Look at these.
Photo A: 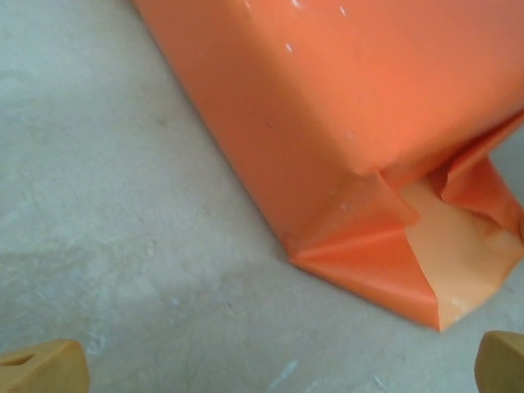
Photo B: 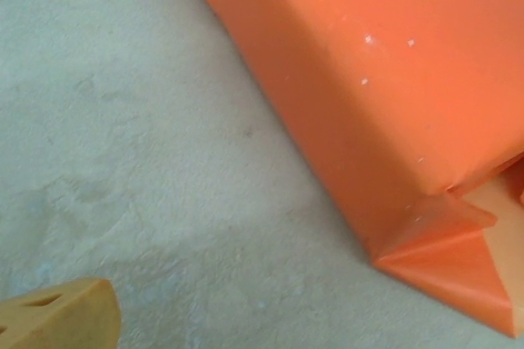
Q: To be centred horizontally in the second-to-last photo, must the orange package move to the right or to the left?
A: left
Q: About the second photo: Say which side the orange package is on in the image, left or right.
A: right
